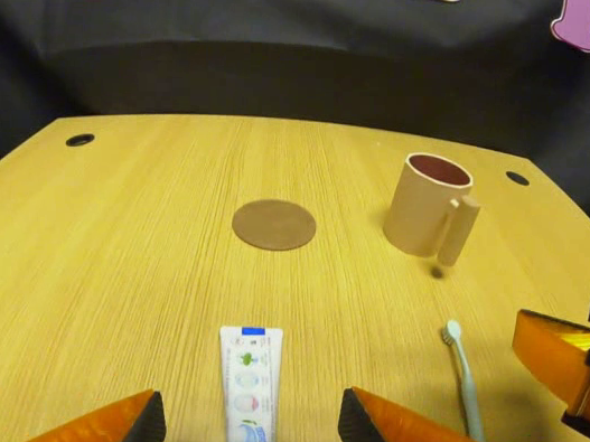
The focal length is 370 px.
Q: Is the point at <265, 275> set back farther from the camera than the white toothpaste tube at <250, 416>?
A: yes
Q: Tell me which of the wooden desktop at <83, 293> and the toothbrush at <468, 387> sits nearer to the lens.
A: toothbrush
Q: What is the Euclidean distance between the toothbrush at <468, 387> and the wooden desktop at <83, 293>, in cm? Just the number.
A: 33.5
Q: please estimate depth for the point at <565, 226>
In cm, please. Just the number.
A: 49.4
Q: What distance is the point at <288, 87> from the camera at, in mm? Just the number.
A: 607
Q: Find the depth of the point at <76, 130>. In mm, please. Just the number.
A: 549
